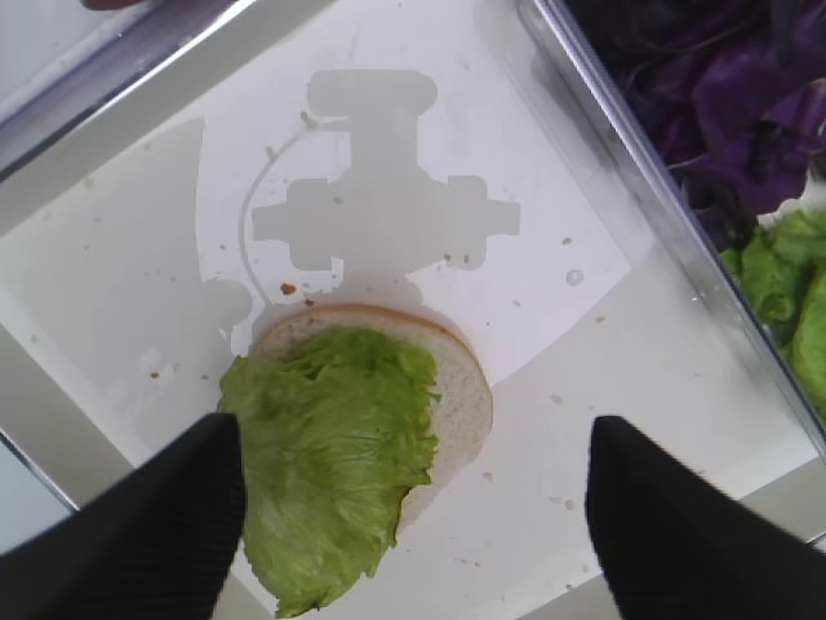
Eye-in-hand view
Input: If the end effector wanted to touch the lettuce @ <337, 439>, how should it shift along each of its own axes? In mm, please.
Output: It's 23 mm left, 38 mm down and 63 mm forward in the gripper's frame.
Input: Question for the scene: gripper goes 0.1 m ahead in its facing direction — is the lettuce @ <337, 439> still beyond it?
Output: No.
